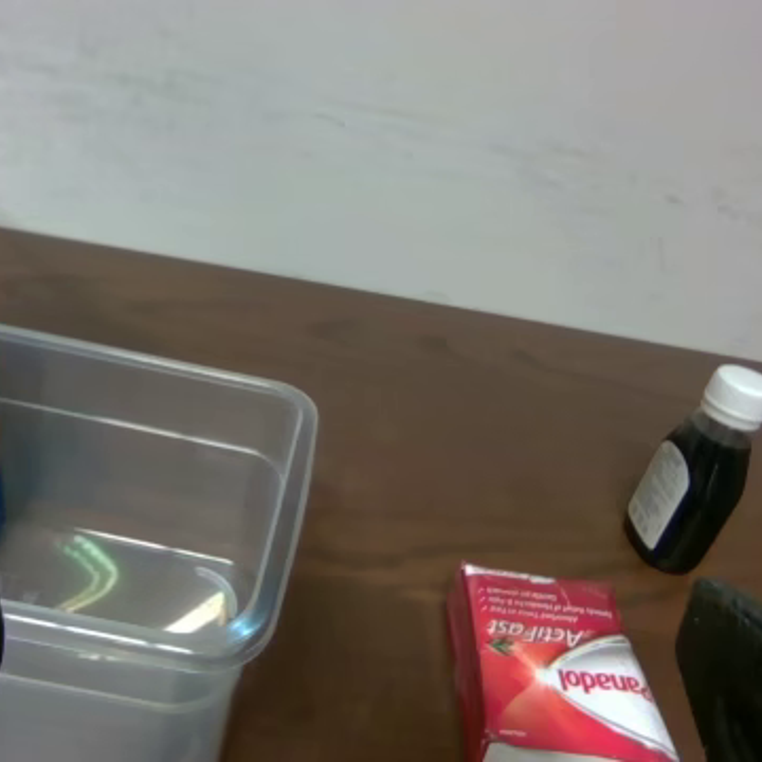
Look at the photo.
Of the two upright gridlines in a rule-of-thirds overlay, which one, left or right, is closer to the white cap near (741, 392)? right
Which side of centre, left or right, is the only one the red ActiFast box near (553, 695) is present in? right
